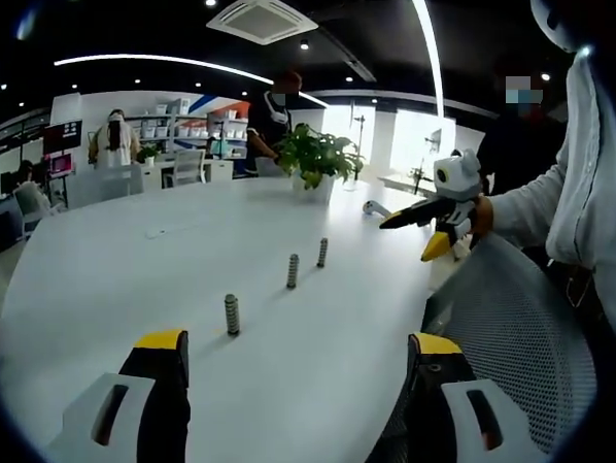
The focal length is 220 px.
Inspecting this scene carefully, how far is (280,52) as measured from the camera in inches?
122.05

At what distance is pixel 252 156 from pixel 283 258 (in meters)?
1.261

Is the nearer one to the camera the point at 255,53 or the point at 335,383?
the point at 335,383

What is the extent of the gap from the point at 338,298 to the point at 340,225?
14.82 inches

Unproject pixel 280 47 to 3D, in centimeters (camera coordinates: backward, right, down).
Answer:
(-294.1, -48.0, -338.7)

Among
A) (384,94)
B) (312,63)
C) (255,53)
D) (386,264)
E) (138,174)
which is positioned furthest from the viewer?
(384,94)

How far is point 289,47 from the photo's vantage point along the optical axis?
2.943 meters

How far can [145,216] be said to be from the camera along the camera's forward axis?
571mm

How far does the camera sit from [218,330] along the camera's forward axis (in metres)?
0.237

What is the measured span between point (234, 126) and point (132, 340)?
514.6cm

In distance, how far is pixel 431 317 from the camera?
31.4 cm

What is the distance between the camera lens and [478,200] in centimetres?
27.9

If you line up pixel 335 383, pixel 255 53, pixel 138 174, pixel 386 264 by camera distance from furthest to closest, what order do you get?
pixel 255 53
pixel 138 174
pixel 386 264
pixel 335 383

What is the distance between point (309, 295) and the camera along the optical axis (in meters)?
0.334

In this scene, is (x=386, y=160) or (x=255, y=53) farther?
(x=386, y=160)

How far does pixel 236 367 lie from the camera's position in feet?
0.626

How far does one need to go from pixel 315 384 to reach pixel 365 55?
14.625 ft

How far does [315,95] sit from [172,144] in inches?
151.27

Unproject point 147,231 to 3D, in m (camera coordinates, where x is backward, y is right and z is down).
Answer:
(-0.466, -0.425, -0.002)

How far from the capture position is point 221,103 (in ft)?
14.510

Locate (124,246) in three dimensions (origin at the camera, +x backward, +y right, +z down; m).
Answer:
(-0.373, -0.428, 0.034)

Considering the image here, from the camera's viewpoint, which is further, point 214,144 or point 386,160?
point 386,160

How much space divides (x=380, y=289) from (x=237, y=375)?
0.280 meters
